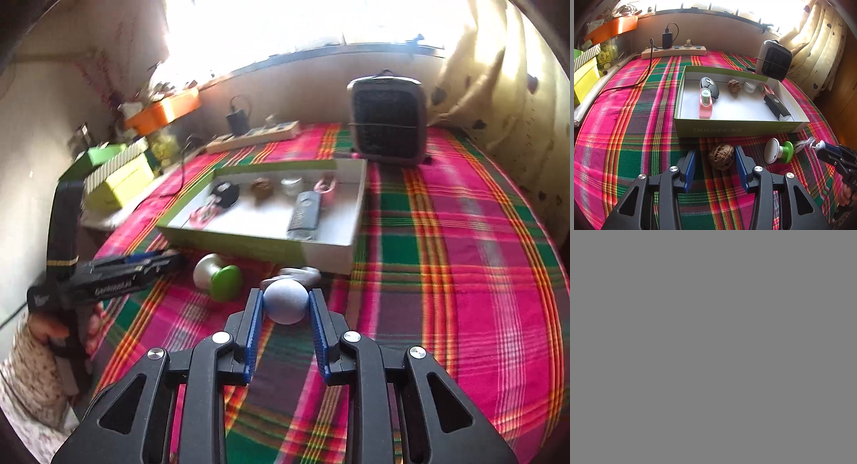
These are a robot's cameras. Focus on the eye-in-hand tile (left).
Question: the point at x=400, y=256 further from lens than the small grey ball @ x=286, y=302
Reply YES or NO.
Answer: YES

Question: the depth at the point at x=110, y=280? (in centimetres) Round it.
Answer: 13 centimetres

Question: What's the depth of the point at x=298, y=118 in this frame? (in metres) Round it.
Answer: 0.58 metres

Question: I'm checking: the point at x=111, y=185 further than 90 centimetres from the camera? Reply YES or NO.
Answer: NO

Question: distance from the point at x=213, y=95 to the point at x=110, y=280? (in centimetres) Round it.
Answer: 71 centimetres

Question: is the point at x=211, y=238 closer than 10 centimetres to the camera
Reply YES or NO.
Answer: NO

